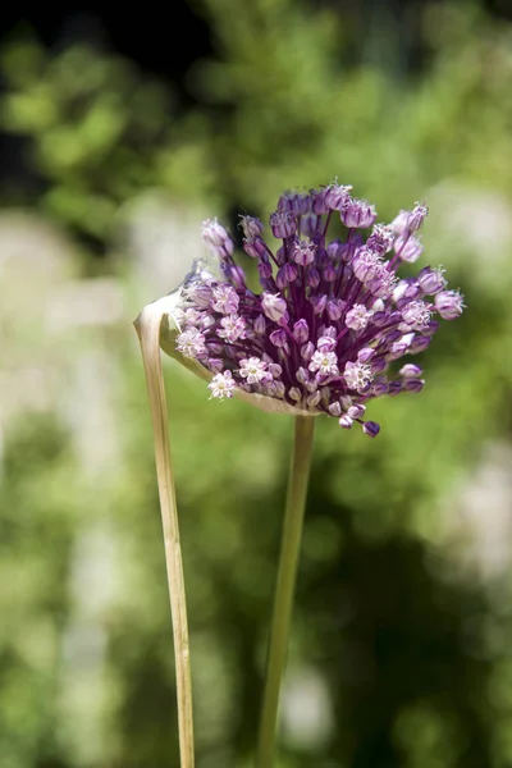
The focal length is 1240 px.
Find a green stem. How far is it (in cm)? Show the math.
Pixel: (284, 585)
Opposite edges: (264, 767), (305, 416)
Size in the image = √((305 - 264)² + (767 - 416)²) = 353 px
Physical size ≈ 7.4 cm
Distance from the camera = focal length · physical size / size in the image = 1240 · 7.4 / 353 = 26.0 cm
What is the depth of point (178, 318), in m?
0.251
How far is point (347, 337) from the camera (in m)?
0.257
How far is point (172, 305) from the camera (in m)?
0.250
